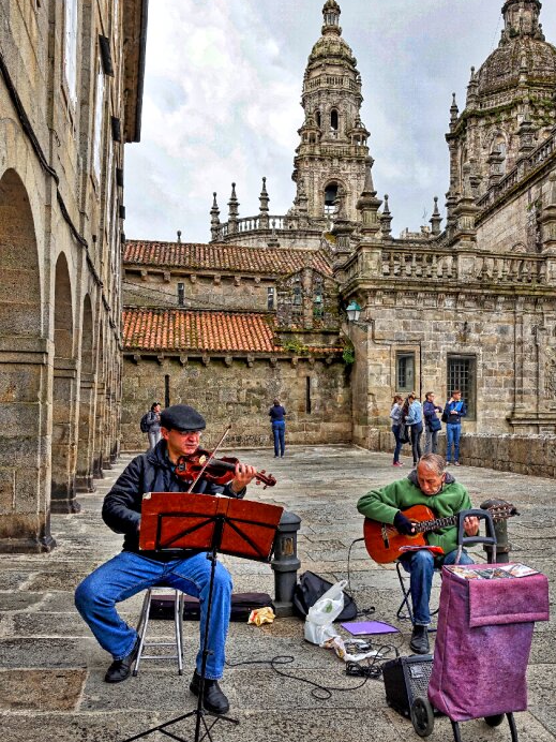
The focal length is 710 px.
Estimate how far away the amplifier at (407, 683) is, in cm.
371.9
